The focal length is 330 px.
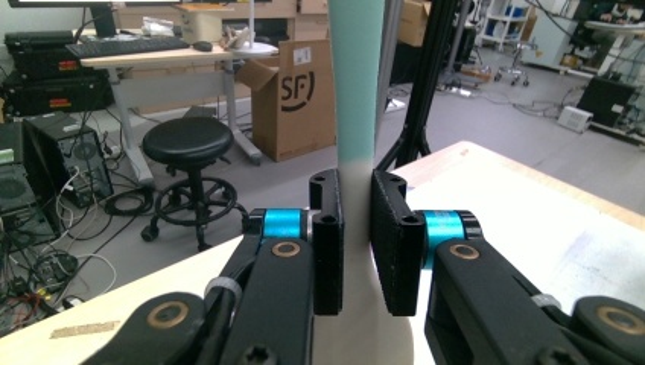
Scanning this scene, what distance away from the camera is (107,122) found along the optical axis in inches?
82.46

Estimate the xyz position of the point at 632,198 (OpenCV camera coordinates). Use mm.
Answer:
(1690, 86, 1792)

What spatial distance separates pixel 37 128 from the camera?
132.3cm

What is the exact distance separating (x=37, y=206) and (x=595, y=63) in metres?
5.315

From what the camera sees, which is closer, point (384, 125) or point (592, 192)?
point (592, 192)

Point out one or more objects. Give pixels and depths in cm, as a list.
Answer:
- stick (353, 78): 8.5 cm

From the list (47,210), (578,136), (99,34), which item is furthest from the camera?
(578,136)

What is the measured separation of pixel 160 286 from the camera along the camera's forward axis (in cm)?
41.7

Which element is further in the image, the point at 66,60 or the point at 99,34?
the point at 66,60

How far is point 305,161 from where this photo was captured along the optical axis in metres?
1.940

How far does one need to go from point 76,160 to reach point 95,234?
31.9 cm

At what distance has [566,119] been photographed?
2.616 meters

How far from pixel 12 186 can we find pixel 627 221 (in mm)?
1702

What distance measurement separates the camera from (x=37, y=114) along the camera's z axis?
83.40 inches

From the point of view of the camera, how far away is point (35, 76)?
2.014 meters

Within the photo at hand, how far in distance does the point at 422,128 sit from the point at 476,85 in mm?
2282

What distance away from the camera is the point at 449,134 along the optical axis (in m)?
2.343

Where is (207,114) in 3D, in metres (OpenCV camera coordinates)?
(-0.795, -0.469, 2.276)
